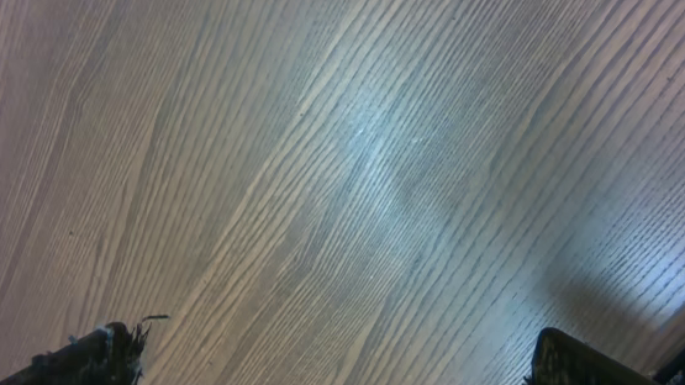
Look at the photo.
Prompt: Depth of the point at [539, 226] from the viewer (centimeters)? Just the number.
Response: 32.1

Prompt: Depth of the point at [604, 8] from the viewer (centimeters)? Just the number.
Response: 29.1

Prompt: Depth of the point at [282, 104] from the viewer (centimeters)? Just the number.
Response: 36.0

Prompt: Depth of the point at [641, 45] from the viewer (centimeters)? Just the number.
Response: 28.8

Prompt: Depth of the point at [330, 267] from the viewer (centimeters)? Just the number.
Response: 36.9

